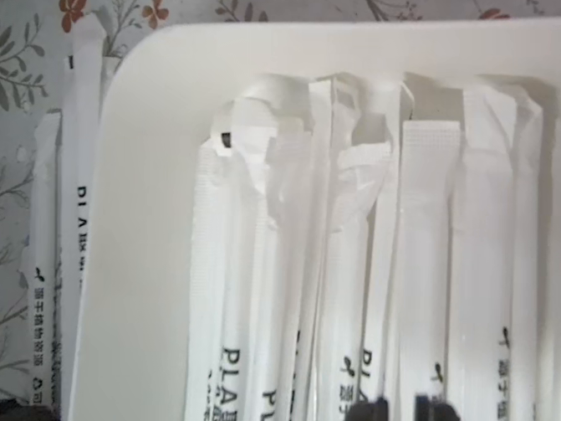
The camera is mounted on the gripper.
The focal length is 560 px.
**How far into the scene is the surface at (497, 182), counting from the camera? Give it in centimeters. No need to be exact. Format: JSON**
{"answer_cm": 14}

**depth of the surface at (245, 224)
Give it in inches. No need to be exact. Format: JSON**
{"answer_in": 7}

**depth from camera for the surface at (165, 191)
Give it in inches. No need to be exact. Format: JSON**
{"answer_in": 7}

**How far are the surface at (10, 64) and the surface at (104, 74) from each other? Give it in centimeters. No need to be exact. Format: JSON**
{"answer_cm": 6}

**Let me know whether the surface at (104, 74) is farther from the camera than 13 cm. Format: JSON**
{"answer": true}

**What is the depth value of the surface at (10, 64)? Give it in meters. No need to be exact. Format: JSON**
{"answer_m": 0.26}

